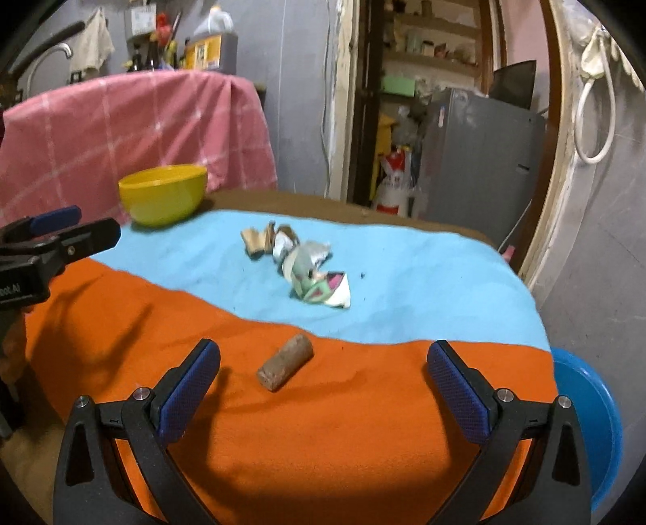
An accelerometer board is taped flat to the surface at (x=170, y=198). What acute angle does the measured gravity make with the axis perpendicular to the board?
74 degrees
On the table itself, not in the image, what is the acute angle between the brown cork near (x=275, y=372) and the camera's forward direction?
35 degrees
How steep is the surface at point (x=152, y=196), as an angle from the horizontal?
78 degrees
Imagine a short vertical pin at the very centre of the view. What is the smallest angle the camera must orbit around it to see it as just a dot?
56 degrees
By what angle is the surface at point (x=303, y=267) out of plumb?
22 degrees
